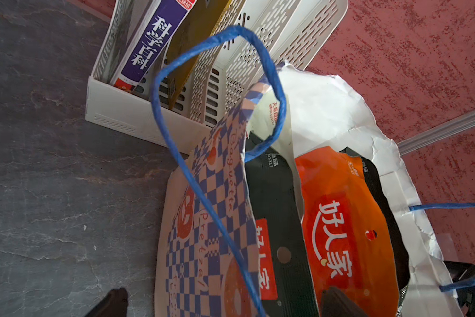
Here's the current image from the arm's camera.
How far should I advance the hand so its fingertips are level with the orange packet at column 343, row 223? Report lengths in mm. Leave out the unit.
103
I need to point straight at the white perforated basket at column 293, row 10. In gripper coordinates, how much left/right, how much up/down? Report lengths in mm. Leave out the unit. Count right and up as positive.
111, 147
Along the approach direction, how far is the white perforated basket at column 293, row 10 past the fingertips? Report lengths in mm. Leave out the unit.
363
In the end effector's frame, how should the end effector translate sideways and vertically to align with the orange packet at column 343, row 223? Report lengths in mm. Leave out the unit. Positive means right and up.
112, -45
